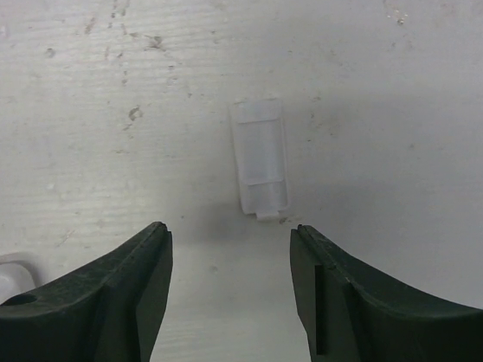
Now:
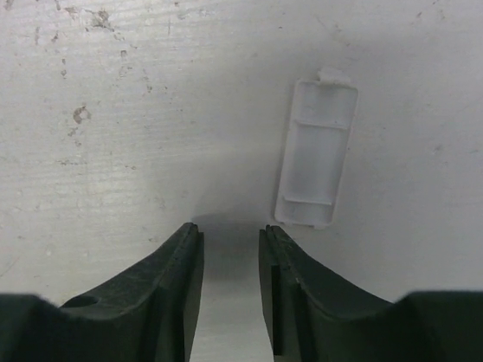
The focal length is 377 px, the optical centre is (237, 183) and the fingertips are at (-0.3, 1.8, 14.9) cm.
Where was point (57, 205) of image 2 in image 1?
[109, 186]
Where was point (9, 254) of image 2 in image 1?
[66, 227]
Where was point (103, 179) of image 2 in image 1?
[148, 166]
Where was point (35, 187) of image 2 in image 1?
[93, 171]
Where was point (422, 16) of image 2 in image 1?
[396, 45]
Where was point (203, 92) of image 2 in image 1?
[230, 99]
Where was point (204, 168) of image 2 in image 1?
[229, 158]
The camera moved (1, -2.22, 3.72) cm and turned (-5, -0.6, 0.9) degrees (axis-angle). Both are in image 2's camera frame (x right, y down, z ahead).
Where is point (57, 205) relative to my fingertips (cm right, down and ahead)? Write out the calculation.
Same point in image 1: (109, 186)
Lens distortion: small
Without the rotation = (109, 186) rotated by (5, 0.6, -0.9) degrees = (113, 155)
Disparity in x = 113 - 57 = 56 px
Pixels from centre = 113 - 237 = -124 px
Depth = (focal length · move right - pixels from centre · move ahead) / disparity = (377 · 1 - (-124) · 3.72) / 56 = (377 - (-461.28)) / 56 = 838.28 / 56 = 15.0 cm
Right of the camera = (x - centre x) · depth / focal length = (57 - 237) · 15.0 / 377 = -7.2 cm
Down from the camera = (y - centre y) · depth / focal length = (205 - 183) · 15.0 / 377 = 0.9 cm
Offset = (right, down, depth) - fingertips = (-7.2, 0.9, 15.0) - (-0.3, 1.8, 14.9) = (-6.9, -0.9, 0.1) cm
Would closing now pinch that exact spot? no
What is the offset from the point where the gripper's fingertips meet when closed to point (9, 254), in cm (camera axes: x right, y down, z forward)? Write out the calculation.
Same point in image 1: (66, 227)
Lens distortion: small
Without the rotation = (66, 227) rotated by (5, 0.6, -0.9) degrees = (72, 196)
Disparity in x = 72 - 9 = 63 px
Pixels from centre = 72 - 237 = -165 px
Depth = (focal length · move right - pixels from centre · move ahead) / disparity = (377 · 1 - (-165) · 3.72) / 63 = (377 - (-613.8)) / 63 = 990.8 / 63 = 15.7 cm
Right of the camera = (x - centre x) · depth / focal length = (9 - 237) · 15.7 / 377 = -9.5 cm
Down from the camera = (y - centre y) · depth / focal length = (254 - 183) · 15.7 / 377 = 3.0 cm
Offset = (right, down, depth) - fingertips = (-9.5, 3.0, 15.7) - (-0.3, 1.8, 14.9) = (-9.2, 1.2, 0.8) cm
Would closing now pinch that exact spot? no
